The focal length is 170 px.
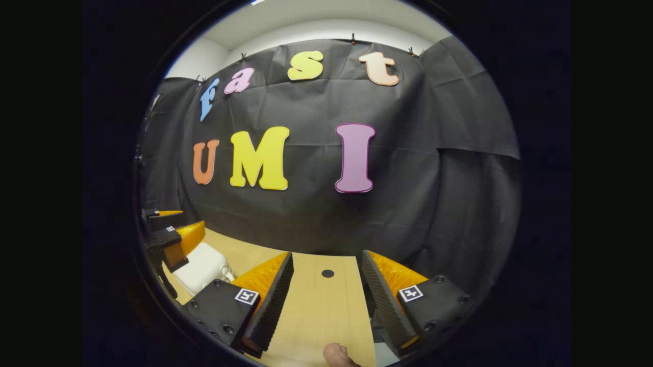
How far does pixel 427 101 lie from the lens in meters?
0.600

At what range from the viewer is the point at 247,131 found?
2.232 feet

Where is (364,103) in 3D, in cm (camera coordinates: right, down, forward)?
(16.9, -46.6, 60.2)

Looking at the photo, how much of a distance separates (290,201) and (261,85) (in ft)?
2.291

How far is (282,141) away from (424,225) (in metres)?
0.801

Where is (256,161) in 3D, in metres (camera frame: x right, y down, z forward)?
(-0.308, -0.187, 0.695)

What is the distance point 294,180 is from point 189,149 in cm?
81.7

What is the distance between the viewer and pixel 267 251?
0.790 m

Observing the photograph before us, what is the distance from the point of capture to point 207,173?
2.521ft

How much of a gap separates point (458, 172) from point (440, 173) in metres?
0.105

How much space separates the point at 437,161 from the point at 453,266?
597 millimetres

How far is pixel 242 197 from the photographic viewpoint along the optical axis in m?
0.755

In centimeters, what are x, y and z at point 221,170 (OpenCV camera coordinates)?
(-54.5, -16.7, 74.9)

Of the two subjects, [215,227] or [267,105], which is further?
[215,227]

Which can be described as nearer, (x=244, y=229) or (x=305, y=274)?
(x=305, y=274)

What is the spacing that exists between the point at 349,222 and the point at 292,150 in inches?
17.04

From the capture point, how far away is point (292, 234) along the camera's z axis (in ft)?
2.541

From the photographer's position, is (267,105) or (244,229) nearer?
(267,105)

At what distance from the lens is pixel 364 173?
26.17 inches

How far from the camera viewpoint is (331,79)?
0.585 meters

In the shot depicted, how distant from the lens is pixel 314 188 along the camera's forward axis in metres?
0.690
